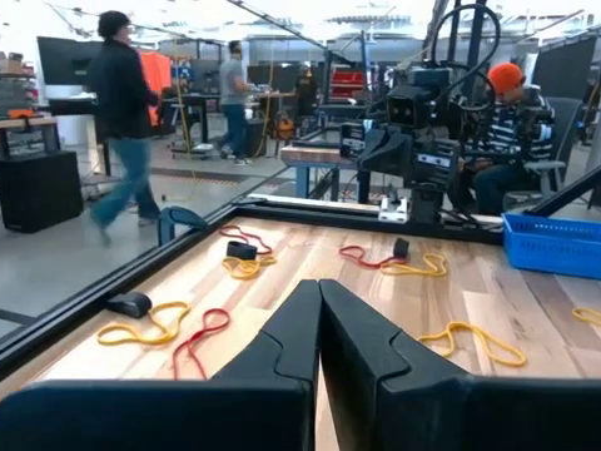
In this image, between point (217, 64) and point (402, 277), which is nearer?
point (402, 277)

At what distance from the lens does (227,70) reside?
4676mm

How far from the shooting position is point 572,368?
394 millimetres

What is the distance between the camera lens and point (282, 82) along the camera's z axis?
15.649 feet

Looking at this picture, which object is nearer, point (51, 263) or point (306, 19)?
point (51, 263)

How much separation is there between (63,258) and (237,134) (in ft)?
9.201

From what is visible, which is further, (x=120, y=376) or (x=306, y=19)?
(x=306, y=19)

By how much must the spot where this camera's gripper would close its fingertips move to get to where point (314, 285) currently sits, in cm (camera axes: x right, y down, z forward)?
(-0.2, -0.5, -0.9)

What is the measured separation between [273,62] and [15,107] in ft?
8.953

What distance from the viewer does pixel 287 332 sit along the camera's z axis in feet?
0.240

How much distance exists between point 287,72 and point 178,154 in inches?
71.61

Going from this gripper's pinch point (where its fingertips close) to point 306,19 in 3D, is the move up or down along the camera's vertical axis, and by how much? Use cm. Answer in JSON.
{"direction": "up", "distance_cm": 225.4}

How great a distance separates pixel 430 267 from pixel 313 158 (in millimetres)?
1262

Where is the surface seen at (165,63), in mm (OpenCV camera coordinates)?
(-1525, -1836, 4532)

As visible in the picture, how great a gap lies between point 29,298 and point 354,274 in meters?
2.259

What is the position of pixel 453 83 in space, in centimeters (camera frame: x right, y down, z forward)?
(21.5, -19.9, 57.7)

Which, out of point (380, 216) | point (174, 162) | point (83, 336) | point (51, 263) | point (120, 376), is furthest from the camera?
point (174, 162)

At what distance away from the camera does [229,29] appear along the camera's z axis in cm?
458.0

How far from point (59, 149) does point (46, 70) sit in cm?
77.2

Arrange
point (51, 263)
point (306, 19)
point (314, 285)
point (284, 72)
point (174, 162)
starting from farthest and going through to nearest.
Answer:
point (174, 162), point (284, 72), point (306, 19), point (51, 263), point (314, 285)

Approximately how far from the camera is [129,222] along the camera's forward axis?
343.5 centimetres

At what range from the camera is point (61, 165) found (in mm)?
3305

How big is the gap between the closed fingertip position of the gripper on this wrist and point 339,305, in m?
0.022

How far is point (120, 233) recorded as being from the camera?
10.394ft

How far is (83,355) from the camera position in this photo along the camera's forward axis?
0.381 metres

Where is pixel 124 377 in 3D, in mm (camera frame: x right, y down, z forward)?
(-157, 136, 354)

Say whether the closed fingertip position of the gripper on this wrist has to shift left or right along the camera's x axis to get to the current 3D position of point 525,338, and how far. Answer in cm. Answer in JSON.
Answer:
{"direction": "right", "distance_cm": 23.5}
